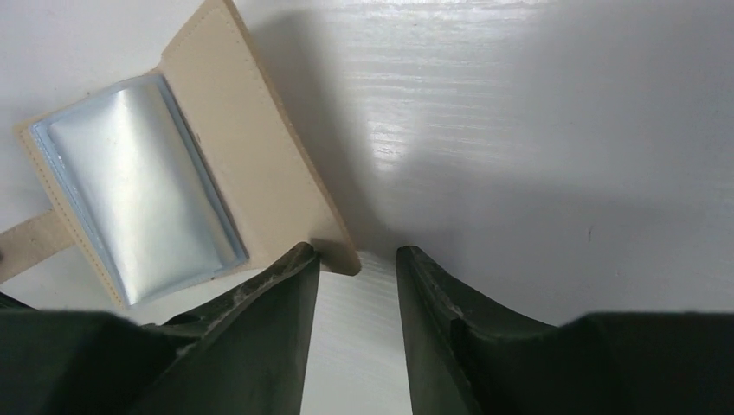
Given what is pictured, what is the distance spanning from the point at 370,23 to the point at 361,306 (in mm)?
119

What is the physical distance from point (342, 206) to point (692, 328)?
0.131m

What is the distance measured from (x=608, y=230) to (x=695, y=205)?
0.074 feet

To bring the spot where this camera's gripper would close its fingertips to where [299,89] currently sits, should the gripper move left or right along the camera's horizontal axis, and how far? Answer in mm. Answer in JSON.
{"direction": "left", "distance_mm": 23}

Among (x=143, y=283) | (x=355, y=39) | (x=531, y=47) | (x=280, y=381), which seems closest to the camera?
(x=280, y=381)

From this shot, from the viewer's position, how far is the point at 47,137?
16.7 cm

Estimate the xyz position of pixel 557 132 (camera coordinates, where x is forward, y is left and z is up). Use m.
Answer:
(0.114, -0.059, 0.023)

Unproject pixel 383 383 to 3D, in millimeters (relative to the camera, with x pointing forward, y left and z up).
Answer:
(188, -10, -90)

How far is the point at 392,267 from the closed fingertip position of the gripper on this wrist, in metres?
0.019

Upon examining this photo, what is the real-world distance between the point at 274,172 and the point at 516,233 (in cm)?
9.0

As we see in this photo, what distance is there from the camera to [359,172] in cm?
14.8

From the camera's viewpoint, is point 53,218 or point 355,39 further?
point 53,218

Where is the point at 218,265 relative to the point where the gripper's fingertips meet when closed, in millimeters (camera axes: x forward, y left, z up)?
(21, 64, -9)

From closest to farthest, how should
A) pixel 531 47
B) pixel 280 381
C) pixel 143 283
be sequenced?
pixel 280 381
pixel 531 47
pixel 143 283

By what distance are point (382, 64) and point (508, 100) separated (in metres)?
0.044

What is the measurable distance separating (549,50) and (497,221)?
57 millimetres

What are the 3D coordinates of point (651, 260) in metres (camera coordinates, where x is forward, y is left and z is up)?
(0.116, -0.091, -0.017)

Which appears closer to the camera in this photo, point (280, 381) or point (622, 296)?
point (280, 381)

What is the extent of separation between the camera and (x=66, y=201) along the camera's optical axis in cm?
17.8

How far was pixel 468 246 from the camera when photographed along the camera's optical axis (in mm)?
141

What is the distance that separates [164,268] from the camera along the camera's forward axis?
0.566 feet

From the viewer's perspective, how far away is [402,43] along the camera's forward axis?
12.3 cm

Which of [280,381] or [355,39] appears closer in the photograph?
[280,381]

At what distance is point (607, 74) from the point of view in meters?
0.103

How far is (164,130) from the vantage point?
0.515 feet

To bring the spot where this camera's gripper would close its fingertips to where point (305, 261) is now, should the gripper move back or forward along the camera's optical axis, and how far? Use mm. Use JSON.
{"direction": "back", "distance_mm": 31}

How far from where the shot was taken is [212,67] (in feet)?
0.435
